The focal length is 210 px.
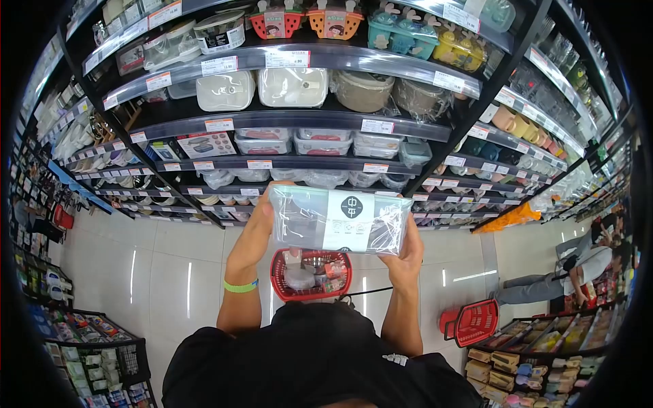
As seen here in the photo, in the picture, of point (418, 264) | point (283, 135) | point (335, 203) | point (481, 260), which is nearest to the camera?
point (335, 203)

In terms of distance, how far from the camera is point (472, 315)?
4.325 ft

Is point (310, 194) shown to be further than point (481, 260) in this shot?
No

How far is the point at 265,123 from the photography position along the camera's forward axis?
1.862 ft

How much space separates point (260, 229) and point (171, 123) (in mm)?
601

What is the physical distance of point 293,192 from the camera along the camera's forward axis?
221 millimetres

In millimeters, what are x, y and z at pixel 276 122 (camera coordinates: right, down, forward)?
(-150, -219, 565)

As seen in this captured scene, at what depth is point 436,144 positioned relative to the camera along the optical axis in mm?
697

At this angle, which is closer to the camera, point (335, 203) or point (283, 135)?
point (335, 203)

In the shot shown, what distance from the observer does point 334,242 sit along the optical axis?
225 millimetres

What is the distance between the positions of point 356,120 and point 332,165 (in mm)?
294

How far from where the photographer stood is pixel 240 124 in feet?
1.800

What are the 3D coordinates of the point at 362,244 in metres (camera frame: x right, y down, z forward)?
(0.038, 0.052, 0.229)

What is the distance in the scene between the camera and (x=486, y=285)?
149.6 cm

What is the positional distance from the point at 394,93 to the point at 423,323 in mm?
1639

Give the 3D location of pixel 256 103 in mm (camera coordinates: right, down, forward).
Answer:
(-203, -266, 520)

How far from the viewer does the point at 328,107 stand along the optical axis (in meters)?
0.545

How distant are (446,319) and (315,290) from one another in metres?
1.082

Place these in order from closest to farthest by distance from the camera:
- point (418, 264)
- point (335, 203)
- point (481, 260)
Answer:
1. point (335, 203)
2. point (418, 264)
3. point (481, 260)

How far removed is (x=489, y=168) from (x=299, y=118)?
81.6 cm

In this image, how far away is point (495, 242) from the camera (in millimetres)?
1625

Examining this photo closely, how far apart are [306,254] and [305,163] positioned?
0.700 meters
